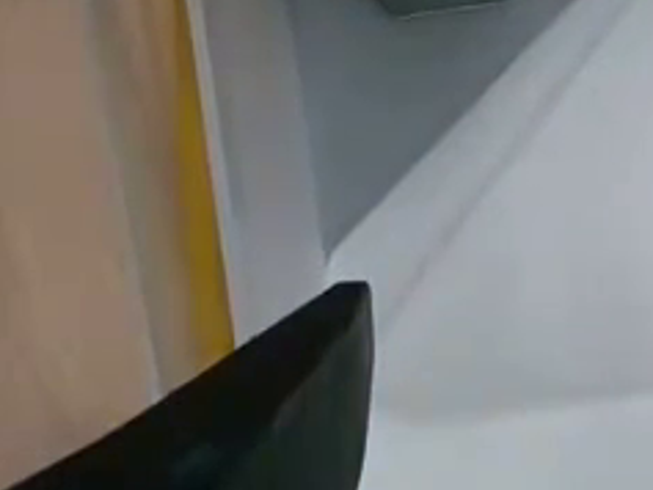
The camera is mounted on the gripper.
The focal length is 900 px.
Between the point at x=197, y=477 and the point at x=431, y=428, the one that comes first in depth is the point at x=197, y=477.
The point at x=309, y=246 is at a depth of one hundred ninety-six millimetres.
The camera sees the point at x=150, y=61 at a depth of one hundred ninety-seven millimetres.
